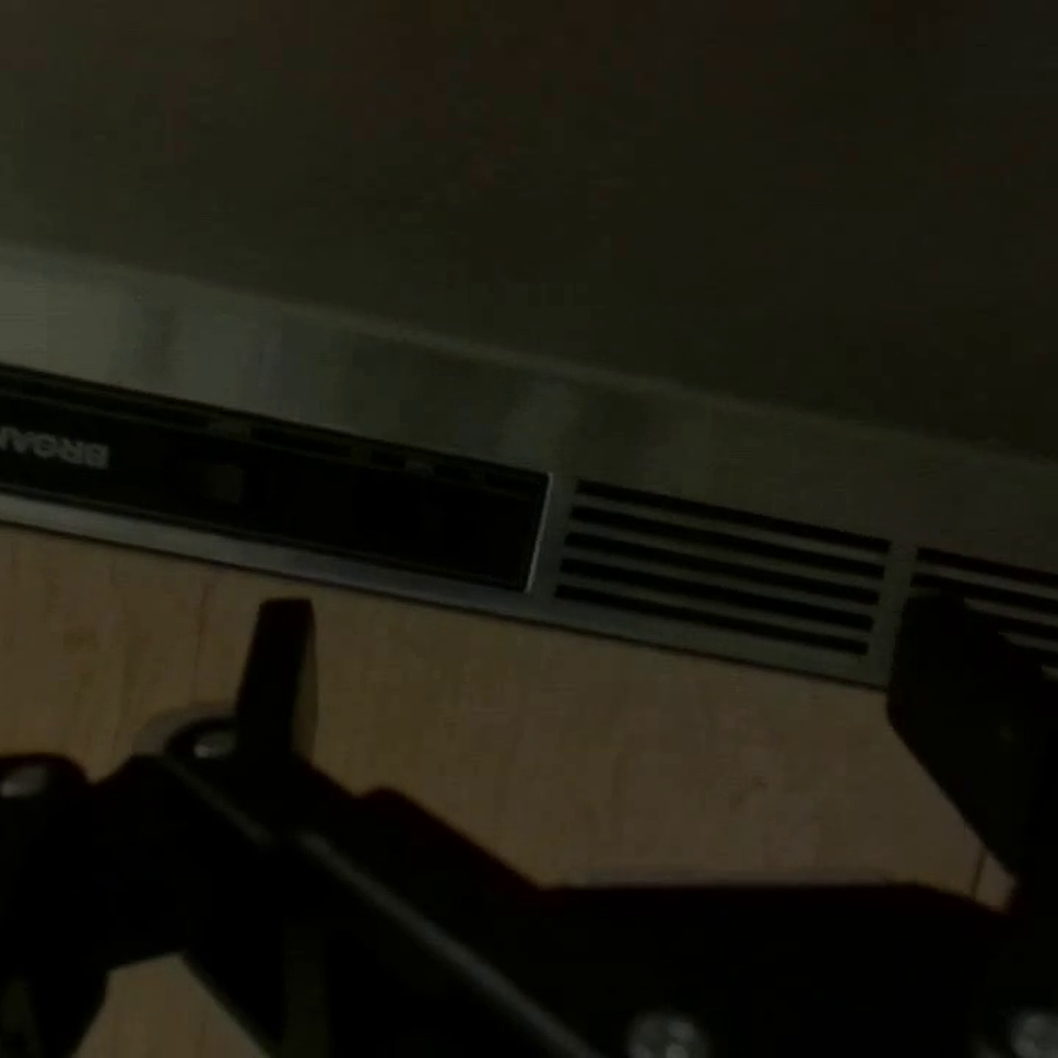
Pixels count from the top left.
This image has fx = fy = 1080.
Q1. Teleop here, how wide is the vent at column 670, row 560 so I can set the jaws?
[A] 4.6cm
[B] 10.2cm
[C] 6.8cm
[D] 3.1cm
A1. D

